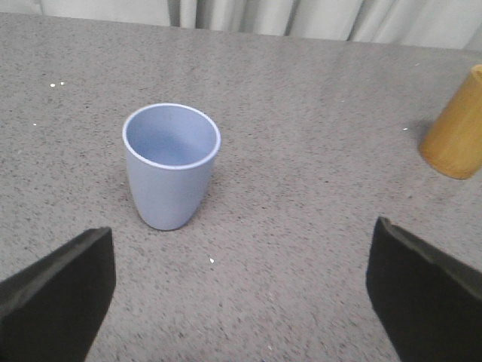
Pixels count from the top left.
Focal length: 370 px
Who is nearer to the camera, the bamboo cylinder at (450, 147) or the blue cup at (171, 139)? Of the blue cup at (171, 139) and the bamboo cylinder at (450, 147), the one nearer the lens is the blue cup.
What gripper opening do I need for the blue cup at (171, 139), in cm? The blue cup at (171, 139) is roughly 6.7 cm across.
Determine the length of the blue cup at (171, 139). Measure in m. The longest visible dimension of the blue cup at (171, 139) is 0.118 m.
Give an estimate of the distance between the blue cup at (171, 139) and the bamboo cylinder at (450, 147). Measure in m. Measured point to point, the blue cup at (171, 139) and the bamboo cylinder at (450, 147) are 0.360 m apart.
